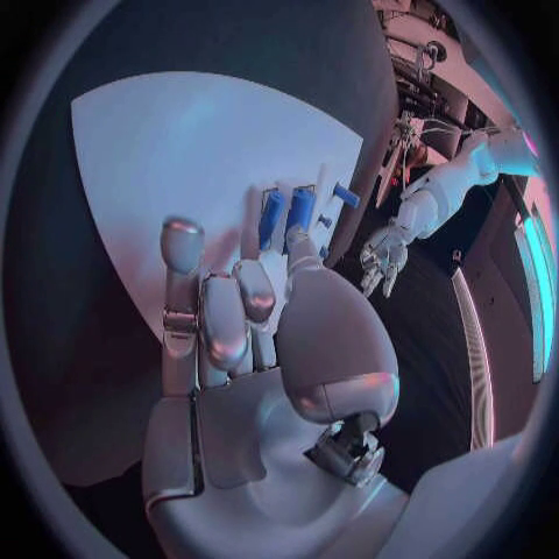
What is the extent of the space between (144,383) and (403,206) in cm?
56.0

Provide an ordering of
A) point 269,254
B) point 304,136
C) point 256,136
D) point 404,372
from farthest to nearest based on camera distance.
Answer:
1. point 404,372
2. point 269,254
3. point 304,136
4. point 256,136

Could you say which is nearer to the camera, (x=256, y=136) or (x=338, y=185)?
(x=256, y=136)

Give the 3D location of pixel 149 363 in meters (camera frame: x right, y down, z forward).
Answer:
(-0.125, 0.067, 0.117)

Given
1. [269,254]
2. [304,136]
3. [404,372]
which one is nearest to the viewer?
[304,136]

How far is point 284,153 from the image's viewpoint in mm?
133

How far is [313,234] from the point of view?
0.260 meters

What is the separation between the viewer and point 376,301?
3.360 feet

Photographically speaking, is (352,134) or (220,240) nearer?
(220,240)

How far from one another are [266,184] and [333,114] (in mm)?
134

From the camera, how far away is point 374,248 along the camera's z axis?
37.2 centimetres

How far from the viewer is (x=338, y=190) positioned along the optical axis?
0.233 m

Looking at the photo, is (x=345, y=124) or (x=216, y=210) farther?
(x=345, y=124)

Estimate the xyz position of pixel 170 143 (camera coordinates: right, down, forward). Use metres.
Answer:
(-0.060, -0.061, 0.064)

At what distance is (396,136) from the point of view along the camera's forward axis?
0.975m

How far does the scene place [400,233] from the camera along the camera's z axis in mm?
321

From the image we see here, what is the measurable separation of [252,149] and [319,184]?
129 mm

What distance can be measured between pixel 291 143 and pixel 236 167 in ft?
0.214

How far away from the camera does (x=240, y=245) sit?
0.492 ft

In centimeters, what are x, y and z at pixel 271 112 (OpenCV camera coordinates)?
(-0.3, -10.9, 10.0)

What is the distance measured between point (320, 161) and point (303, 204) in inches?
3.14

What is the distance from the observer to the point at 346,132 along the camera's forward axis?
0.195m

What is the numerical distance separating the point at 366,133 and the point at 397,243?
0.230 meters
